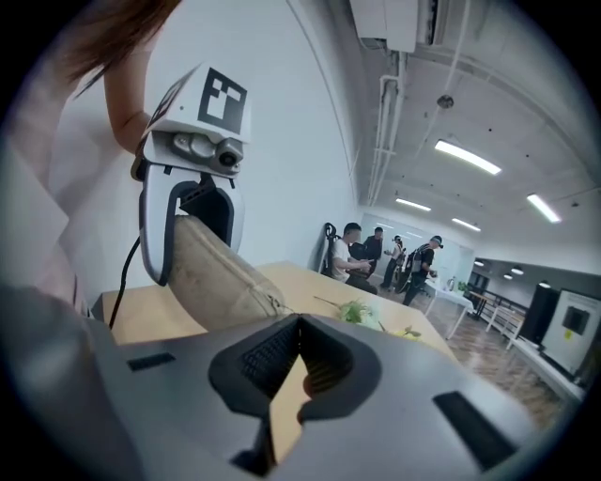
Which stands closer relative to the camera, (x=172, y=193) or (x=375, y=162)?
(x=172, y=193)

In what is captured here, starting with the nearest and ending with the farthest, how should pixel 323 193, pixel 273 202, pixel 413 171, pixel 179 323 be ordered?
pixel 179 323, pixel 273 202, pixel 323 193, pixel 413 171

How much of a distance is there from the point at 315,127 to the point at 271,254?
38.96 inches

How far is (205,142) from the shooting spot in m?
0.110

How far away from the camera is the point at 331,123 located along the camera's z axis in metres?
1.070

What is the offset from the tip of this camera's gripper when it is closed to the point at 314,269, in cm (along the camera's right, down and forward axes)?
(18.7, 31.4, 186.7)

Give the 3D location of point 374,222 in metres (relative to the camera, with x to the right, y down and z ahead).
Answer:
(2.562, -0.737, 4.650)

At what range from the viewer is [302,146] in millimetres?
836

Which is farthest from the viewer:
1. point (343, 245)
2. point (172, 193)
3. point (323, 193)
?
point (343, 245)

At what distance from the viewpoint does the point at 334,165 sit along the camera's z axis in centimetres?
150.5

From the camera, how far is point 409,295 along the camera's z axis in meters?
2.126

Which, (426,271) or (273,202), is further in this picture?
(426,271)

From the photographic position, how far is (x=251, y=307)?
0.328ft

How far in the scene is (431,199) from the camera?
365.8cm

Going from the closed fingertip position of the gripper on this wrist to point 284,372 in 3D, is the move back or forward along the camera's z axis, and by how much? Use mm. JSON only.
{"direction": "back", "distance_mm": 46}

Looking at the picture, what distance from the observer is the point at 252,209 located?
2.108 feet

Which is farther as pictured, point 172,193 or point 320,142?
point 320,142

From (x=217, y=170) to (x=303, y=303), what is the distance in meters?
0.507

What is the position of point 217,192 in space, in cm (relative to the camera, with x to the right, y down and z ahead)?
(-9.3, -5.6, 13.9)

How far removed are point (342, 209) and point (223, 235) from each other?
2.614 m

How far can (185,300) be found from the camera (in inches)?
4.09

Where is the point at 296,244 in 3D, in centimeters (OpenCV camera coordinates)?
(-4.3, 1.4, 121.0)

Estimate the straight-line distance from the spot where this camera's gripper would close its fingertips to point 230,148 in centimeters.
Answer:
16.3

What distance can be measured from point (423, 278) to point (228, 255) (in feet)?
9.596

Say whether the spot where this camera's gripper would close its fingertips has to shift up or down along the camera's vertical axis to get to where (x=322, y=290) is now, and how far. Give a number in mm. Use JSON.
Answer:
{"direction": "down", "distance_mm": 188}

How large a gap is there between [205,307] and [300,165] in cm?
100.0

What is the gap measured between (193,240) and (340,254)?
1.686m
